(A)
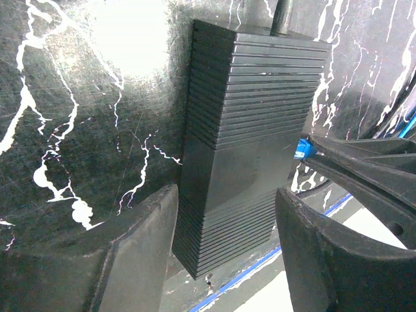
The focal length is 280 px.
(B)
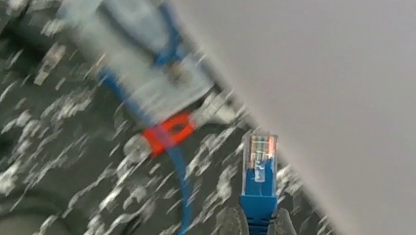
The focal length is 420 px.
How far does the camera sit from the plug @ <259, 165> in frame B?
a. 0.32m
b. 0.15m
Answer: b
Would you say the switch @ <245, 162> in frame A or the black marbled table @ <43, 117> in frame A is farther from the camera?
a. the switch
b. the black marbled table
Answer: a
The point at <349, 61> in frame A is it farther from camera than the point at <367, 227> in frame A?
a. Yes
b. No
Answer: b
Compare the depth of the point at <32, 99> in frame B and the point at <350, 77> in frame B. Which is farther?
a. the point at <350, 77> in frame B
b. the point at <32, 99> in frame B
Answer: a
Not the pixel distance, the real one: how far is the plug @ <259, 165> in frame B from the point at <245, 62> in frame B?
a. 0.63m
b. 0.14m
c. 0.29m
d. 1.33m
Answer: a
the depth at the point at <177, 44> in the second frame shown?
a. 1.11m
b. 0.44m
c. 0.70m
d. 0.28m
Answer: c
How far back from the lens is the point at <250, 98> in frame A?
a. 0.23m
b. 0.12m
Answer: b
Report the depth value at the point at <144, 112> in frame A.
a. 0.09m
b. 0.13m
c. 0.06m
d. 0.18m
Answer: b
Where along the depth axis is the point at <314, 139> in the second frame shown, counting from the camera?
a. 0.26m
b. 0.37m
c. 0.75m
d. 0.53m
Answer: c
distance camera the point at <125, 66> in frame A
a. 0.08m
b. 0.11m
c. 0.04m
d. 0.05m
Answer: b
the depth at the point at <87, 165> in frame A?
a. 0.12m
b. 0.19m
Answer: a
